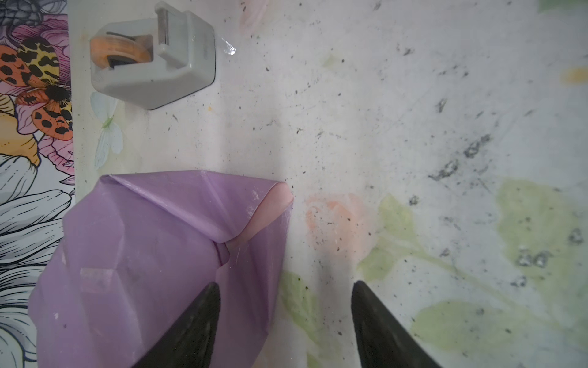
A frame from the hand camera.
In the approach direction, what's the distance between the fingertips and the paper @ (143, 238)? 3.3 cm
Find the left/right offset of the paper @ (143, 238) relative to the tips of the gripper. left 8.2 cm
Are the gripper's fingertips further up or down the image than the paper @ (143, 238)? down
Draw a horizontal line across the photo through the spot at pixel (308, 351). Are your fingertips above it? yes
